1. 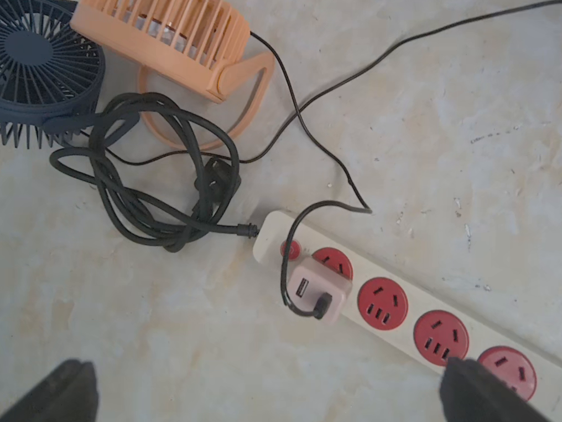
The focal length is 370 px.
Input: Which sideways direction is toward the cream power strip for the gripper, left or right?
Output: Right
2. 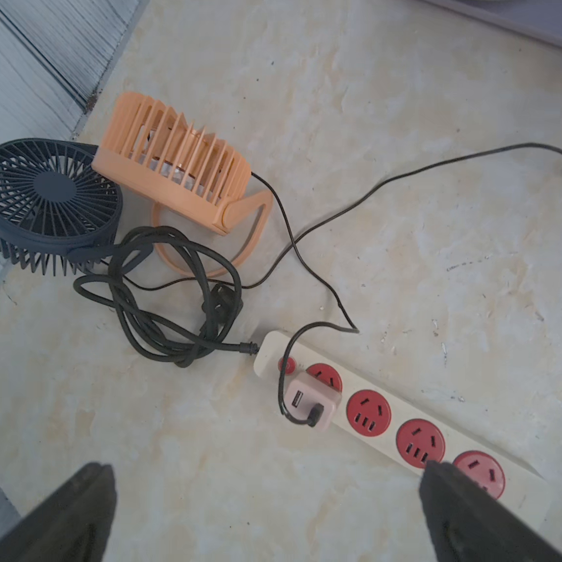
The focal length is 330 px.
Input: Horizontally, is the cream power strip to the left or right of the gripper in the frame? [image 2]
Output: Right
